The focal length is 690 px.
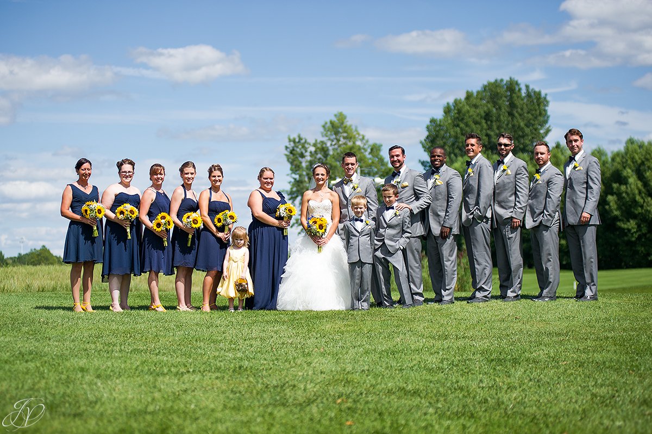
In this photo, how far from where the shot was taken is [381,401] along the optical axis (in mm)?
5531

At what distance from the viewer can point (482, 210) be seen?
1162cm

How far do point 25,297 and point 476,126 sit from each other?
168 feet

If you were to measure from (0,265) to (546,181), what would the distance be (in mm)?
15913

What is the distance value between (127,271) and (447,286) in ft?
17.4

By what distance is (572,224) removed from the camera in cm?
1163

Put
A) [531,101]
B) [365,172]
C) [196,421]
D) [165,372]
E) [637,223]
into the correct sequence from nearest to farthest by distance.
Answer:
[196,421], [165,372], [637,223], [365,172], [531,101]

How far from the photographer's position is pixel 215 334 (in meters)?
8.50

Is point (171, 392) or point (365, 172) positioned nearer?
point (171, 392)

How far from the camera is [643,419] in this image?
5102mm

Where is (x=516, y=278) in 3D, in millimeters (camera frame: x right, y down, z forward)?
(3283, 1063, 11844)

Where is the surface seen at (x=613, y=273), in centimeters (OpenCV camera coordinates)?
(1094, 214, 2617)

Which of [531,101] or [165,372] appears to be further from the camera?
[531,101]

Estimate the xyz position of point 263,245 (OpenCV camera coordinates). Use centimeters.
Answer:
(-105, 48, 1151)

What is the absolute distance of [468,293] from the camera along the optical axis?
16.2 m

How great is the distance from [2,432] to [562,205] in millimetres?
35968

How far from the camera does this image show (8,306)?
11.9 m

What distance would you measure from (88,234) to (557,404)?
25.8ft

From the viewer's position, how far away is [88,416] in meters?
4.97

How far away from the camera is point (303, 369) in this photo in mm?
6555

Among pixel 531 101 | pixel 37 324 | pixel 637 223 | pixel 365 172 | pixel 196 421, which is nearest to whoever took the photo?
pixel 196 421

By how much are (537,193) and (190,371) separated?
7.44 m

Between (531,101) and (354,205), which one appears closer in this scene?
(354,205)
